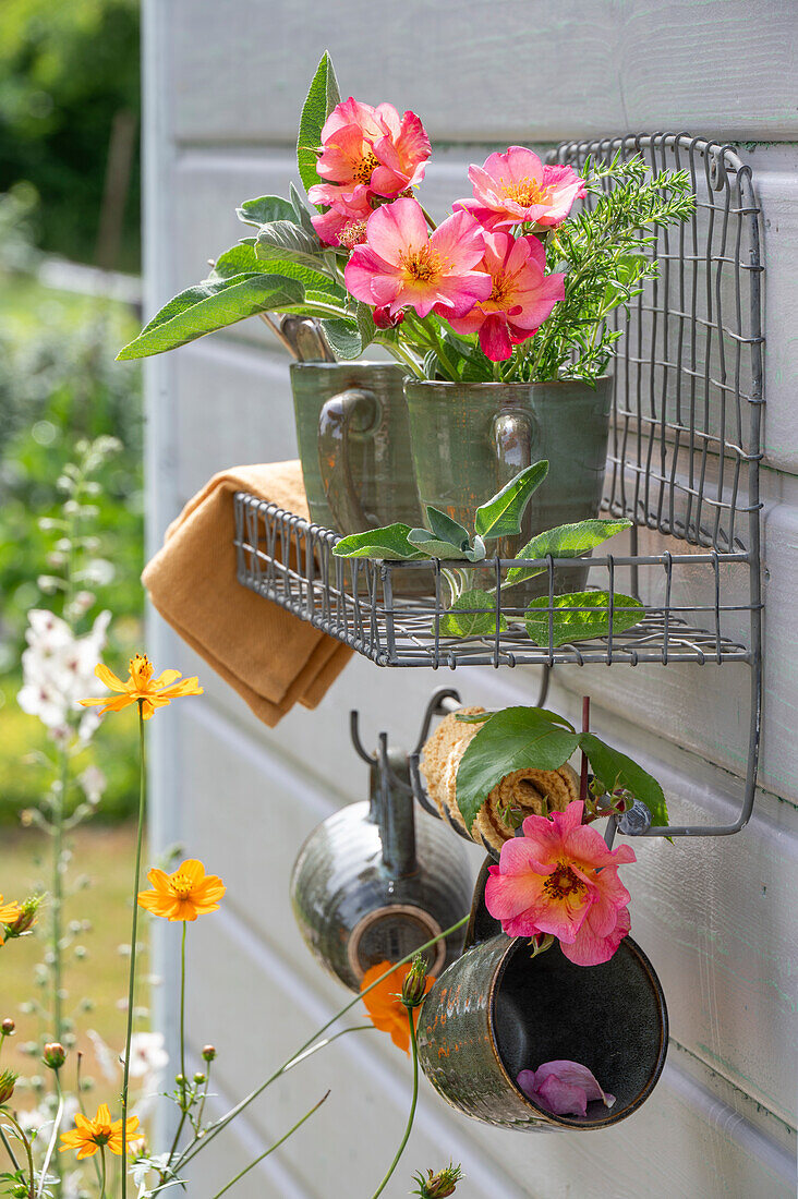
The physical width of the folded fabric napkin located at [236, 610] comes out to 11.6 cm.
The wire shelf bracket located at [647, 483] measures 24.8 cm across.
Measured in 3D, the distance from the wire shelf bracket located at [647, 483] to the thin green stalk located at [312, 1039] is 26.3 cm.
